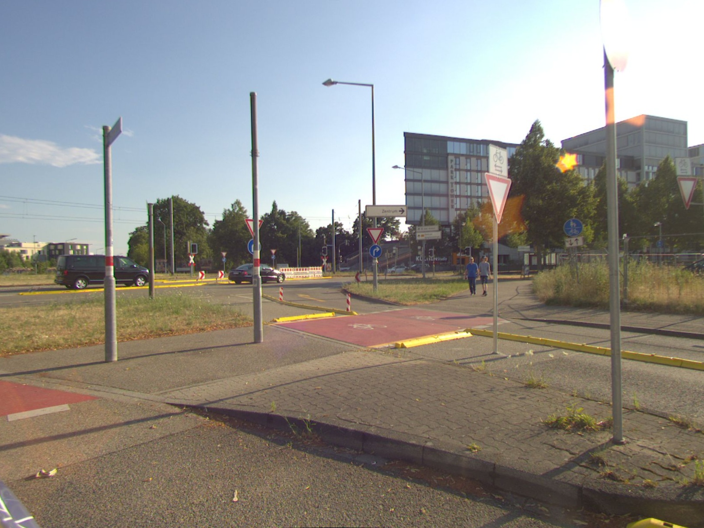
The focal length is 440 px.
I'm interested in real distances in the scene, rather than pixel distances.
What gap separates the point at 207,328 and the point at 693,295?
12.3 metres

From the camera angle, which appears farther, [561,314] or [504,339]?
[561,314]

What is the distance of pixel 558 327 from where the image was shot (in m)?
10.1

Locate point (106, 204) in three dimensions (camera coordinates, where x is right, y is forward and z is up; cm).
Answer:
(-384, 672, 90)

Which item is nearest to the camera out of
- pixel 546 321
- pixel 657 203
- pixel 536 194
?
pixel 546 321

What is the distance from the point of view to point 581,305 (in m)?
13.4

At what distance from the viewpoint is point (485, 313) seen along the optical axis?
13.0 m

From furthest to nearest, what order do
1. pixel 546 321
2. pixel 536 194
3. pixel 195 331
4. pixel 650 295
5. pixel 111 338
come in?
1. pixel 536 194
2. pixel 650 295
3. pixel 546 321
4. pixel 195 331
5. pixel 111 338

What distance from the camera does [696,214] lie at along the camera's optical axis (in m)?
48.7

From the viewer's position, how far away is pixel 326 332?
9.28m

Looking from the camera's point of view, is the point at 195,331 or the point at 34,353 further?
the point at 195,331

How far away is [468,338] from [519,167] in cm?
3794

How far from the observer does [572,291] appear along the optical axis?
13.9 m

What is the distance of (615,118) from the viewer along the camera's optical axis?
124 inches

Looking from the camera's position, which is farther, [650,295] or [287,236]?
[287,236]

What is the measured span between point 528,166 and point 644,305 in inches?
1251

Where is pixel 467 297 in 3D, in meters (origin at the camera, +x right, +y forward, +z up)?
(5.11, 19.57, -1.42)

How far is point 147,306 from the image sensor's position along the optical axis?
12.7m

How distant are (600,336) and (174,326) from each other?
8776 mm

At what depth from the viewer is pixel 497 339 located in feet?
27.3

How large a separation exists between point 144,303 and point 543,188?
4024 cm

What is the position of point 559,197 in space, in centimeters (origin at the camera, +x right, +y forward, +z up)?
(1856, 4008, 579)

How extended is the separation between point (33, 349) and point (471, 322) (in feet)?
30.1
